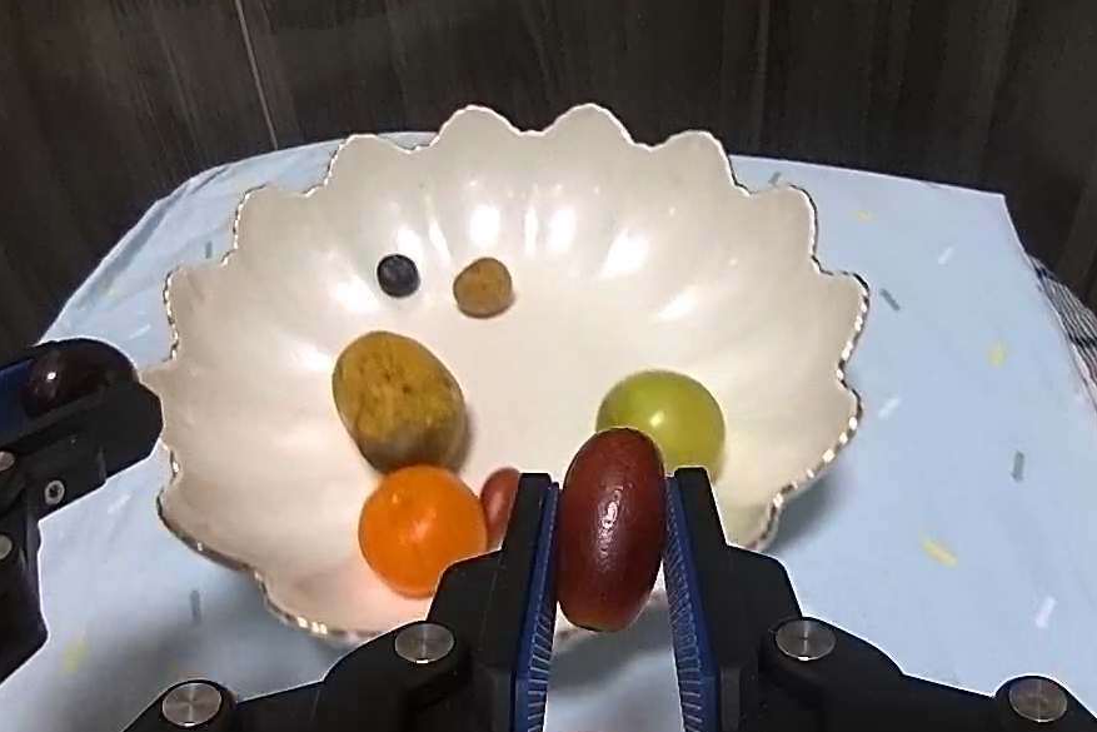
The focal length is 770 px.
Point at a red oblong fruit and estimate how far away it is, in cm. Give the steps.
Pixel: (608, 504)
Endpoints: (611, 429), (611, 630)
Apparent span = 630 − 429 = 201 px
Physical span ≈ 3.1 cm
Distance = focal length × physical span ÷ apparent span = 770 × 3.1 ÷ 201 = 11.9 cm
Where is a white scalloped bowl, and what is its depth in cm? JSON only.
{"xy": [643, 257], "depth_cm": 37.2}
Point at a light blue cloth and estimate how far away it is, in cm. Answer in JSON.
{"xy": [970, 538], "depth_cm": 26.5}
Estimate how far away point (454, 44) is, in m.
0.567
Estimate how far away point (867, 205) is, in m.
0.429
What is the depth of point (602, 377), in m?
0.336
